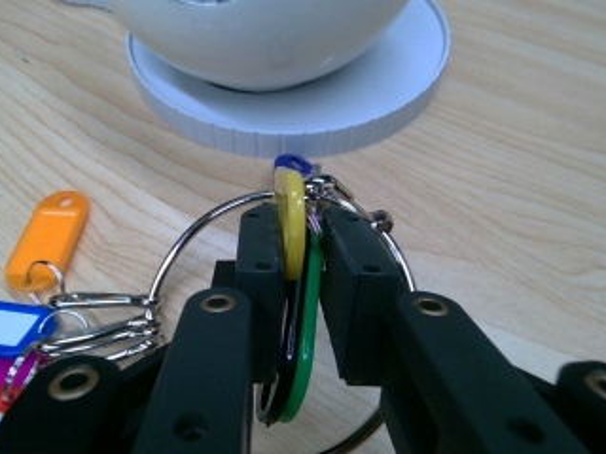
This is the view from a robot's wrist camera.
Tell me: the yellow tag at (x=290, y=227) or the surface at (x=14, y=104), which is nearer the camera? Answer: yellow tag at (x=290, y=227)
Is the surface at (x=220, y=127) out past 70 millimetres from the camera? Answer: yes
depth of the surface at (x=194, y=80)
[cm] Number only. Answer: 19.2
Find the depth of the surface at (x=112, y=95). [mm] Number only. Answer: 203
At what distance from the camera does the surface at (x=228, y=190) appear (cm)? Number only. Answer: 17.5
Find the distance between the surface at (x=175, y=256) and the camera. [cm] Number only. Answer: 15.2
